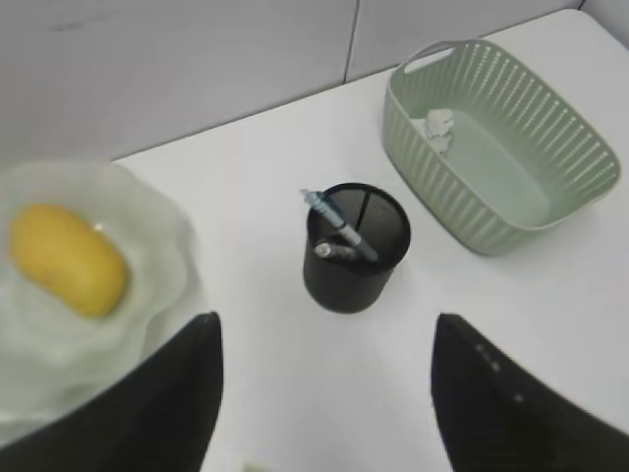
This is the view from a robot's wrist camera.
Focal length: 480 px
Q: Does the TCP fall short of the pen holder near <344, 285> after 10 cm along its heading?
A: yes
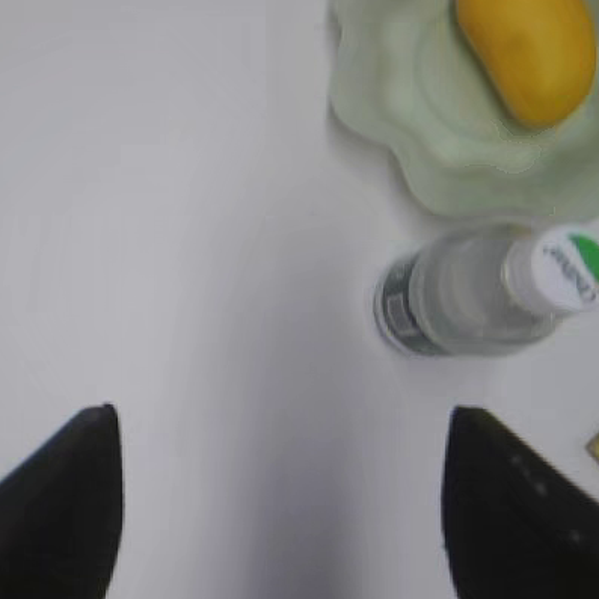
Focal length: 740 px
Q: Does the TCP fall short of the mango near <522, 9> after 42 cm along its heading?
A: no
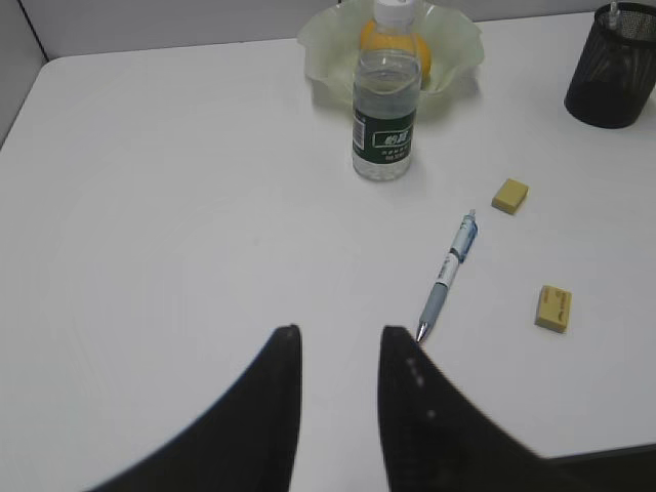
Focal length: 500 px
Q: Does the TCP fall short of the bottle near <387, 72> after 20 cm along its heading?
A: yes
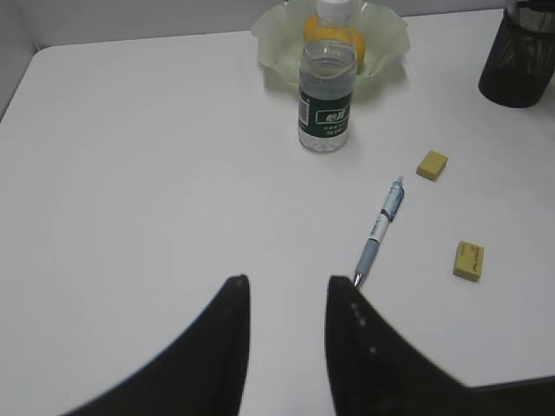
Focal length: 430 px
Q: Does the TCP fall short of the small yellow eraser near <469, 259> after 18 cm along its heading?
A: yes
